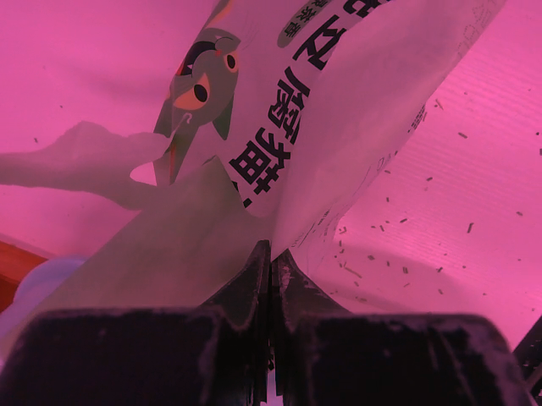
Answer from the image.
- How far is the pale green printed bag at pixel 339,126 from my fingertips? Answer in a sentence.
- It measures 6.1 cm.
